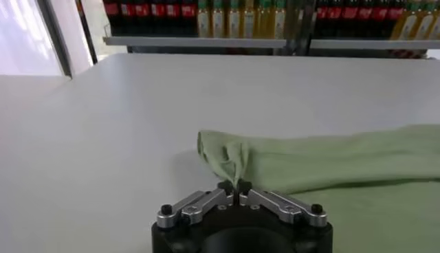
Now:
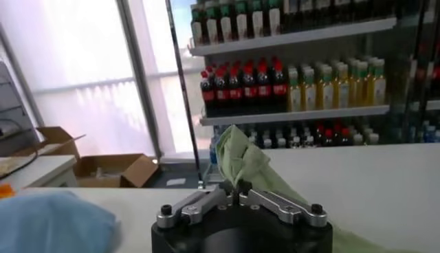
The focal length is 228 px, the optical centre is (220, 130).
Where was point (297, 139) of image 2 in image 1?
hidden
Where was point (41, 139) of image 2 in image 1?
out of view
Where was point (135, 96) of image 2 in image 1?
[33, 9]
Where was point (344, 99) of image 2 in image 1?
[249, 29]
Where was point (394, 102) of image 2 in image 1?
[290, 37]
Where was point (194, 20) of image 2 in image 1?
out of view
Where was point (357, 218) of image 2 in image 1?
[183, 96]
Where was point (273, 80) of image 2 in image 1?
[181, 1]
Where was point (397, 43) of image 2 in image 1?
out of view
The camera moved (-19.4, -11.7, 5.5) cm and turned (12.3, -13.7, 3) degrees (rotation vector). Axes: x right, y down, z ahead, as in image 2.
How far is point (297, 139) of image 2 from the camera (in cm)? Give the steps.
Same point in image 1: hidden, so can't triangulate
Depth by eye ~ 114.8 cm
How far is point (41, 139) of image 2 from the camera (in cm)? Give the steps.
Same point in image 1: out of view, so can't triangulate
Depth by eye ~ 225.8 cm
